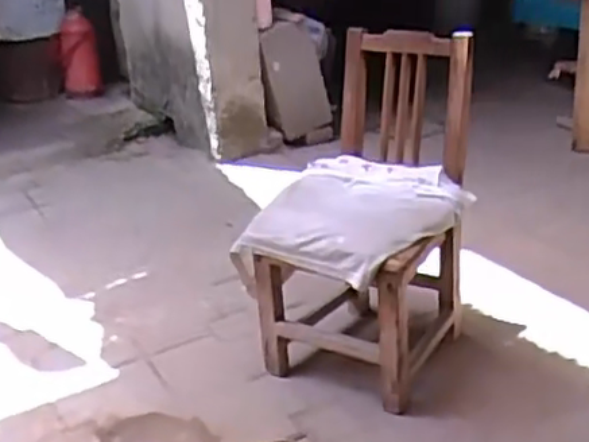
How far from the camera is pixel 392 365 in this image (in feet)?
4.929

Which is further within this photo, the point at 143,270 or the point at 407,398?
the point at 143,270

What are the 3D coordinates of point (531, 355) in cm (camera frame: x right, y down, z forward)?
(48.6, 27.5, 171.7)

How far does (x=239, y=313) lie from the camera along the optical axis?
1937 millimetres

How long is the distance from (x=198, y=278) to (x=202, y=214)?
0.476 m

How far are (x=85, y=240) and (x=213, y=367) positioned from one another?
868mm

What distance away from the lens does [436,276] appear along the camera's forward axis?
1716 millimetres

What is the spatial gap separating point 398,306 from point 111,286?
3.096 ft

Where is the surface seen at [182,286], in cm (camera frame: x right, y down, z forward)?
(-27.6, 16.1, 208.1)

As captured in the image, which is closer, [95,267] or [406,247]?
[406,247]

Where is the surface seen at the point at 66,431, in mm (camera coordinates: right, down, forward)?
(-428, 397, 1590)

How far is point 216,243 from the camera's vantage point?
2.328 m

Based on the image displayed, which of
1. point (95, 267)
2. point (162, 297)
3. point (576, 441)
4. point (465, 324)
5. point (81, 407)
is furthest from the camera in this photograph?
point (95, 267)

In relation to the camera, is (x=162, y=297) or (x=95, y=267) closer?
(x=162, y=297)

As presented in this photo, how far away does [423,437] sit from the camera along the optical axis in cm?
148.2

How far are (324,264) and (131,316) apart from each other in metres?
0.669

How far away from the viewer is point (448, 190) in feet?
5.278

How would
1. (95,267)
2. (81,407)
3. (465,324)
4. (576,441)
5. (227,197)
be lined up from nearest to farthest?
1. (576,441)
2. (81,407)
3. (465,324)
4. (95,267)
5. (227,197)

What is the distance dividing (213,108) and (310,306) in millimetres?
1292

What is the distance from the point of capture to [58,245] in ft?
7.945

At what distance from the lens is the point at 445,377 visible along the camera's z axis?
1.643 metres

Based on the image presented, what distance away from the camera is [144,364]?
1772 mm

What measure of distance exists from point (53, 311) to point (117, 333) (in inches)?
8.58
